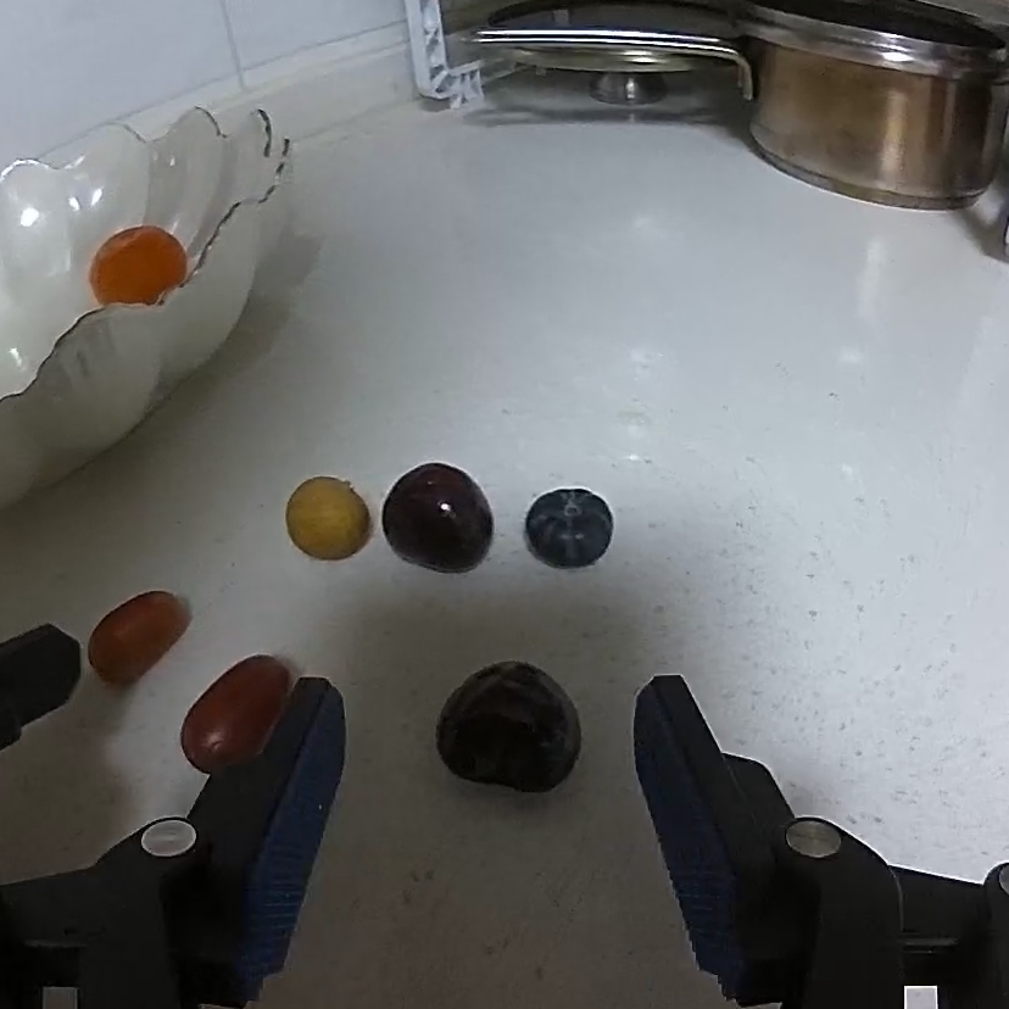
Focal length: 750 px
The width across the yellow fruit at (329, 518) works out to 0.024m.
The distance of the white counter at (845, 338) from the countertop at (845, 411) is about 0.045m.
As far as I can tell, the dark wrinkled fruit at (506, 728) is 0.142m from the camera.
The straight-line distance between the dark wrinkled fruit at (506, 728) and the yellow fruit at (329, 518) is 0.080m.
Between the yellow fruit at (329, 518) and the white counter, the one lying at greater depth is the white counter.
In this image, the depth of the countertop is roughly 0.227m.
